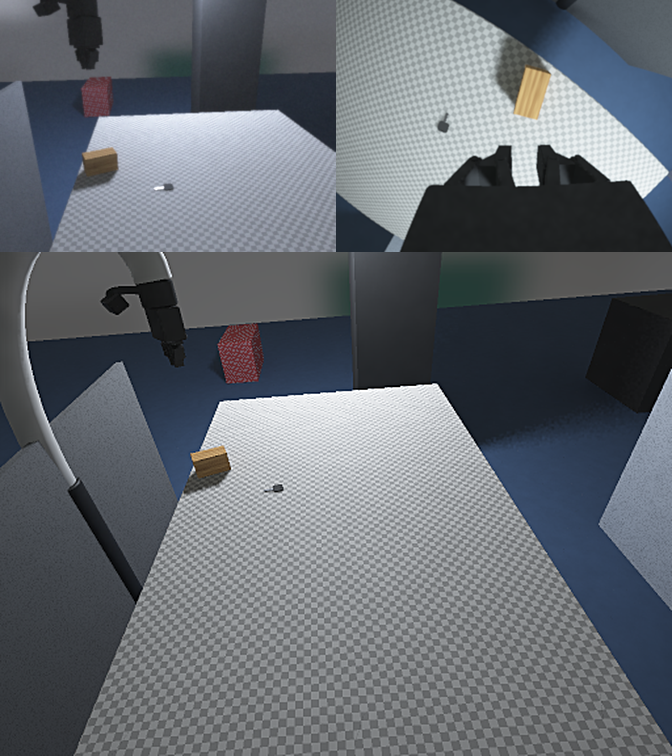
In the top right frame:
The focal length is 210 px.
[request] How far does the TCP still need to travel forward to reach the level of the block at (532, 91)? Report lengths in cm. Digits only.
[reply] 22.9
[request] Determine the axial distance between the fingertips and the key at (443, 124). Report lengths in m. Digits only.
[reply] 0.288
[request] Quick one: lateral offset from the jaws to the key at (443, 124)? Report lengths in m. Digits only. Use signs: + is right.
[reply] -0.153
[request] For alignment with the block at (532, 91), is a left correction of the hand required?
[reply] no
